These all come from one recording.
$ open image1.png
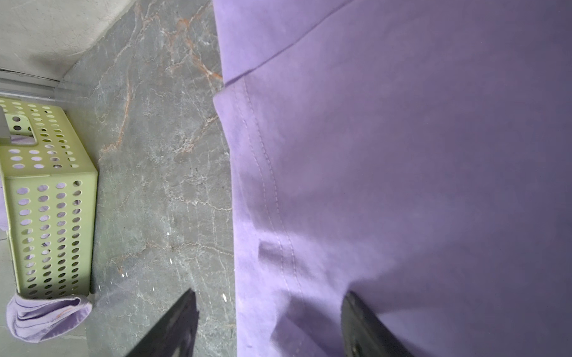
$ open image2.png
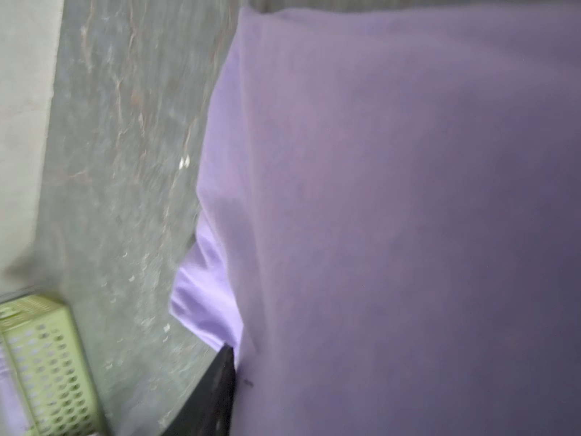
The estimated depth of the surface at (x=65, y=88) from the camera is 0.257 m.
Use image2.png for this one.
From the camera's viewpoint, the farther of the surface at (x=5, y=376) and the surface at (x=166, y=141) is the surface at (x=5, y=376).
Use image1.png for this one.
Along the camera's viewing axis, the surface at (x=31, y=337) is 0.310 m out.
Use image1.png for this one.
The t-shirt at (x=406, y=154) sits 0.083 m from the camera.
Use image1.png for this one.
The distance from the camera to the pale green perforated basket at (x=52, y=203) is 0.240 m.
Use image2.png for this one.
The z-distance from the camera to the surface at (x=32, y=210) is 0.414 m.
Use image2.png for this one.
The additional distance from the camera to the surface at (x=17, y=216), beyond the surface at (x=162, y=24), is 0.235 m.
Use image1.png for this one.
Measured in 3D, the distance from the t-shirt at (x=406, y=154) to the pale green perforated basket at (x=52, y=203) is 0.370 m.
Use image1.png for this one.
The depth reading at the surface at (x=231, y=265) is 0.141 m.
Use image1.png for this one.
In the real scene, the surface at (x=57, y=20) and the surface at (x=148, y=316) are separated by 0.346 m, point to point.
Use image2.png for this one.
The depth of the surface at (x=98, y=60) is 0.218 m.
